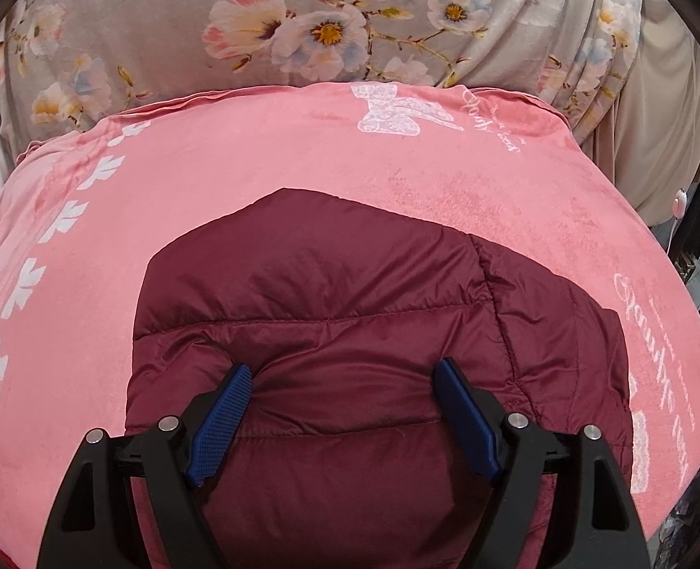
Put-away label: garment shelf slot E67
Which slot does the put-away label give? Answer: The label gives slot E67.
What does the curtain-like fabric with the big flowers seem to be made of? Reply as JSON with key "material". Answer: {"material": "fabric"}
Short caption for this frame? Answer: Gripper over a maroon quilted item on pink cloth
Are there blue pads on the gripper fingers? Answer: Yes, on both fingers.
Which has more distance from the camera: the dark red quilted jacket located at (x=342, y=346) or the pink blanket located at (x=202, y=178)? Use a full sentence. Answer: Looking at the pink blanket located at (x=202, y=178) and the dark red quilted jacket located at (x=342, y=346), the one further back is the pink blanket.
How far into the scene is the spot at (x=543, y=174), counting from the camera? Use a full sentence. Answer: The distance between the camera and the spot at (x=543, y=174) comes out to 389 mm.
